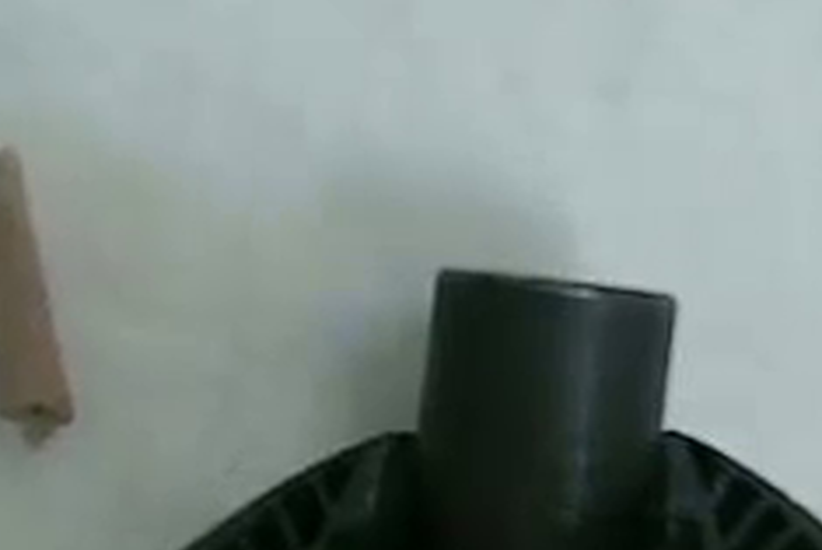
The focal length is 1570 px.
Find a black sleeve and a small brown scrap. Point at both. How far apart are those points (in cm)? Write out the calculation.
Black sleeve: at (533, 439), depth ≈ 11.4 cm
Small brown scrap: at (15, 303), depth ≈ 12.1 cm
Difference in the image plane ≈ 4.1 cm
Depth difference = 12.1 - 11.4 = 0.7 cm
Distance = √(difference in the image plane² + depth difference²) = √(4.1² + 0.7²) = 4.2 cm
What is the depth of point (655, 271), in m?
0.128
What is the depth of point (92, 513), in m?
0.126
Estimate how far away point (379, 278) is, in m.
0.126
